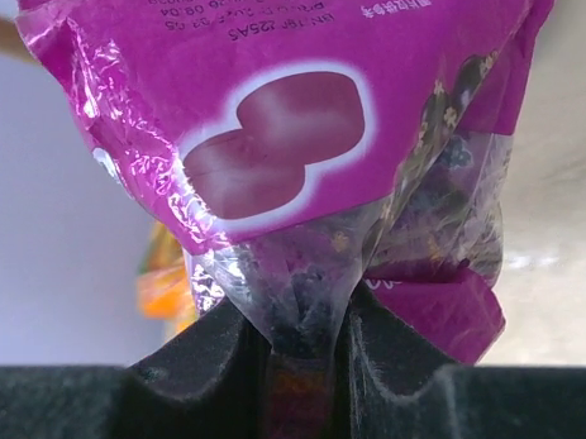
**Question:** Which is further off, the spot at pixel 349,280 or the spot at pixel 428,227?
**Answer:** The spot at pixel 428,227

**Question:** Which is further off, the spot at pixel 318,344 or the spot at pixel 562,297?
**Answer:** The spot at pixel 562,297

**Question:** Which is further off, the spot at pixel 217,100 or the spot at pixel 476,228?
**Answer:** The spot at pixel 476,228

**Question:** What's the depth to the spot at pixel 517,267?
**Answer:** 0.361 m

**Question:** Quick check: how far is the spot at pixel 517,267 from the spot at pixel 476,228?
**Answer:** 0.254 m

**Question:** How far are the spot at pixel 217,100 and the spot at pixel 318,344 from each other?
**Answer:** 0.047 m

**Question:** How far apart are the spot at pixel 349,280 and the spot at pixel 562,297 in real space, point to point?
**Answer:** 0.282 m

